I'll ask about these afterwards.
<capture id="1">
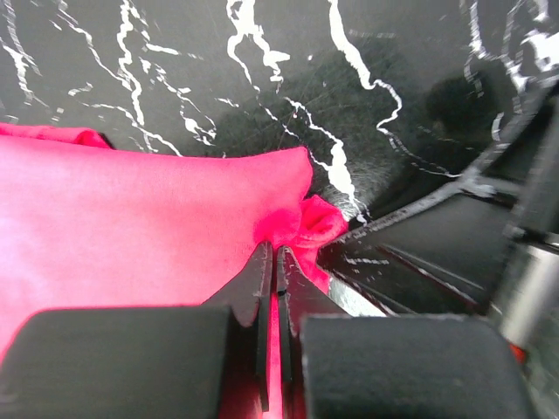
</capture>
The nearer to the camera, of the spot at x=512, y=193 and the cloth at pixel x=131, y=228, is the spot at x=512, y=193.
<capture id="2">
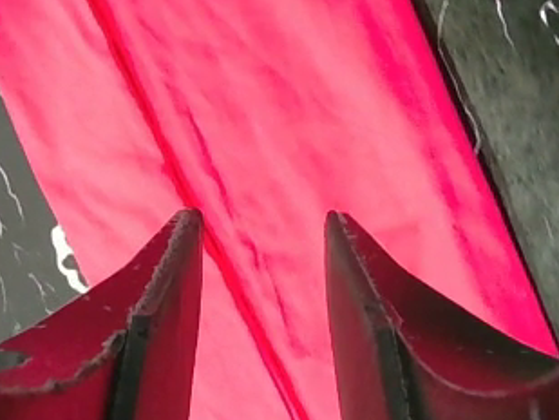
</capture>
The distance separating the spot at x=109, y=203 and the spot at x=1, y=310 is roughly 13.2 centimeters.
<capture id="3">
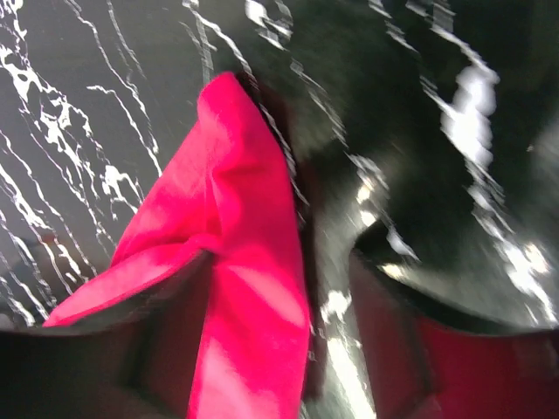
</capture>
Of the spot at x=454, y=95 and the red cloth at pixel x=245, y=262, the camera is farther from the red cloth at pixel x=245, y=262.
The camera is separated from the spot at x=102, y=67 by 17.2 centimeters.
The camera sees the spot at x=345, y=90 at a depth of 12.2 centimeters.
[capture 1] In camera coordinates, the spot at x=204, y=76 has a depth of 18.4 centimeters.
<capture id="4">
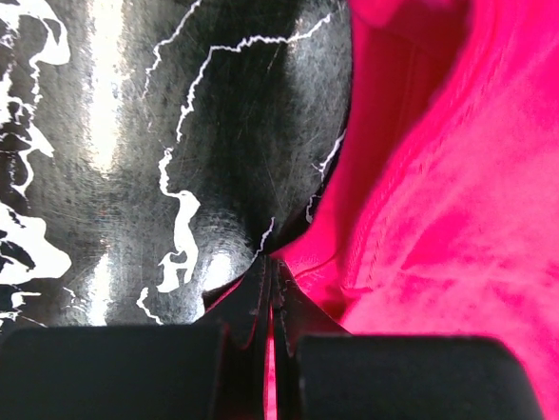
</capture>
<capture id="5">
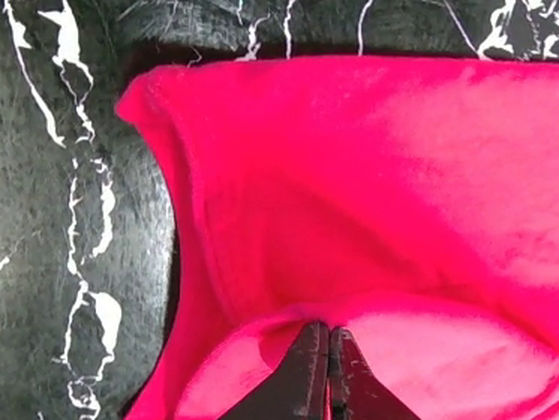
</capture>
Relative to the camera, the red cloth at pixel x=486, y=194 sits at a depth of 25.2 centimeters.
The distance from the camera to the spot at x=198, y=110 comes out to 19.5 centimeters.
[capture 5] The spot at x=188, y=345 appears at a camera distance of 23.6 centimeters.
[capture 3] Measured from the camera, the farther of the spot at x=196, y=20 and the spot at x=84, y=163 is the spot at x=84, y=163.
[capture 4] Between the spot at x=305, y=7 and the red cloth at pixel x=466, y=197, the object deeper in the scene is the red cloth at pixel x=466, y=197.
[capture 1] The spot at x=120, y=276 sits 15.1 centimeters from the camera.
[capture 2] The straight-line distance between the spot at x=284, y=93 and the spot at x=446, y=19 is 7.2 centimeters.
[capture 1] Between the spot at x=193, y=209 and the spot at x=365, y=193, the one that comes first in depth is the spot at x=193, y=209.
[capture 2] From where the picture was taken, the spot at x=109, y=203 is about 35.5 centimeters away.
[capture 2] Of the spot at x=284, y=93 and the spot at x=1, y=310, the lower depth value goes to the spot at x=284, y=93.
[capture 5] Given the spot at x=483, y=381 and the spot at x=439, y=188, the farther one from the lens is the spot at x=483, y=381.
